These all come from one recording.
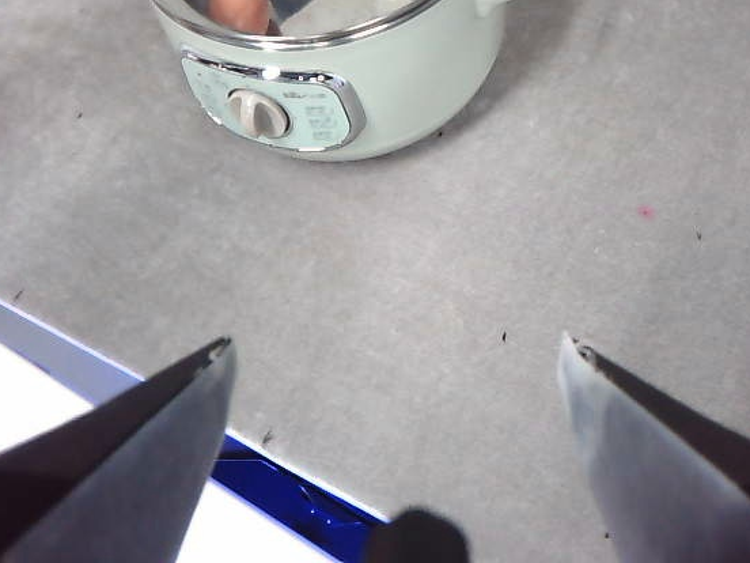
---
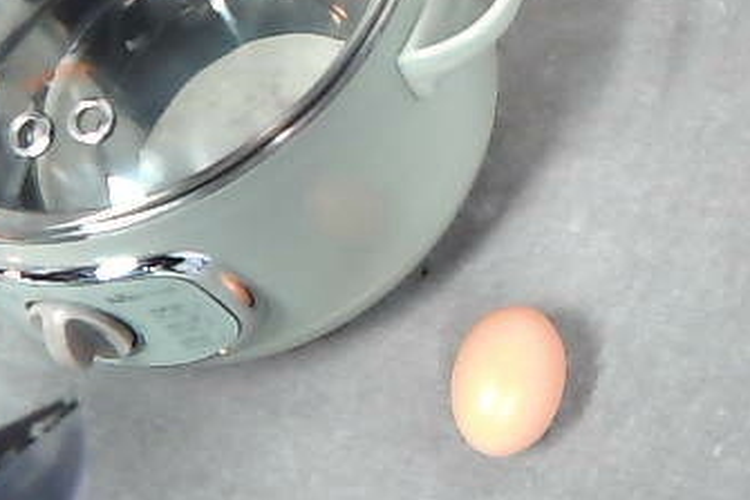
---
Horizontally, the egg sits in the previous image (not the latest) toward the left.
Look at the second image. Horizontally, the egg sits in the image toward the right.
